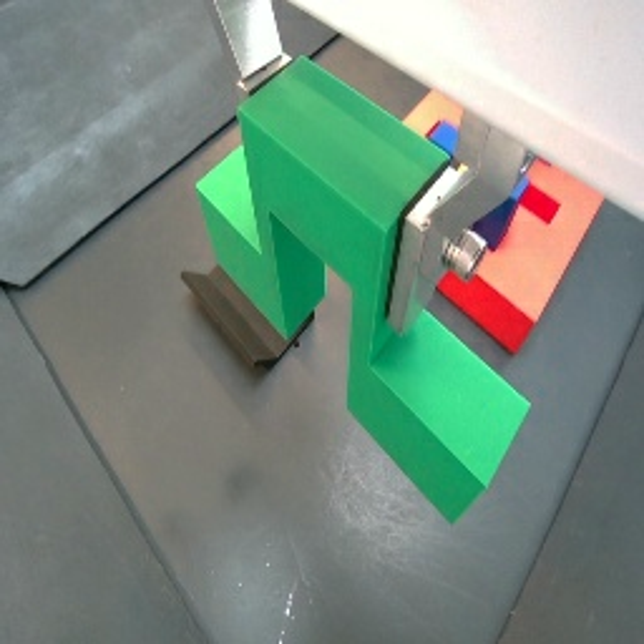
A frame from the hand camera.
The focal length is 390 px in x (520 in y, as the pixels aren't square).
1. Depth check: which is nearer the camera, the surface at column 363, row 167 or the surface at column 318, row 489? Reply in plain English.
From the camera's viewpoint, the closer of the surface at column 363, row 167 and the surface at column 318, row 489 is the surface at column 363, row 167.
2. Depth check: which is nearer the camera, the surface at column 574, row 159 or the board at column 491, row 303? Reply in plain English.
From the camera's viewpoint, the closer of the surface at column 574, row 159 and the board at column 491, row 303 is the surface at column 574, row 159.
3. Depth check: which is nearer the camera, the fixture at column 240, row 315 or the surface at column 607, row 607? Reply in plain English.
From the camera's viewpoint, the closer of the fixture at column 240, row 315 and the surface at column 607, row 607 is the surface at column 607, row 607.
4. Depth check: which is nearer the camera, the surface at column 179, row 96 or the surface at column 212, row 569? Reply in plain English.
From the camera's viewpoint, the closer of the surface at column 179, row 96 and the surface at column 212, row 569 is the surface at column 212, row 569.
